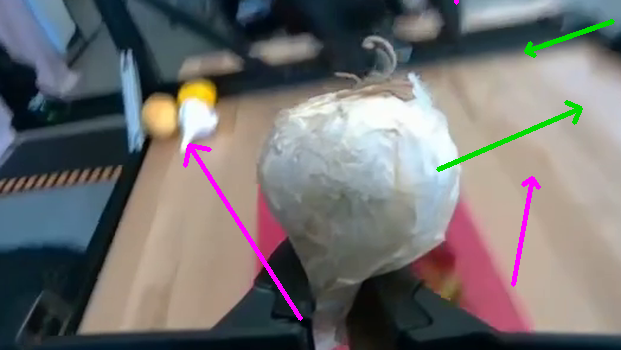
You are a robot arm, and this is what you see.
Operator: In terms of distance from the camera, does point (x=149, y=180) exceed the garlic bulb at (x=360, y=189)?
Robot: yep
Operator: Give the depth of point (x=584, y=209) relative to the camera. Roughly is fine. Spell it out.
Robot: forty centimetres
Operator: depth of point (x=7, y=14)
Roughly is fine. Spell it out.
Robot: two hundred eighty-nine centimetres
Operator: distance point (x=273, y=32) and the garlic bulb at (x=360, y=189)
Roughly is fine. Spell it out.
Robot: twenty-two centimetres
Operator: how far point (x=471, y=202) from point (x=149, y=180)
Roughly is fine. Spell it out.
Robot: forty-two centimetres
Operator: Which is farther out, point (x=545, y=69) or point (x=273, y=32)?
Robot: point (x=545, y=69)
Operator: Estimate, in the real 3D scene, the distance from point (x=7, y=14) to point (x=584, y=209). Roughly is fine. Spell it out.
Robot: three hundred eighty-three centimetres
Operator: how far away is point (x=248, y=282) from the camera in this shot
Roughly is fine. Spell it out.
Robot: thirty-nine centimetres
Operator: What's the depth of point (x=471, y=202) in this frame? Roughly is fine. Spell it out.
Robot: forty-three centimetres
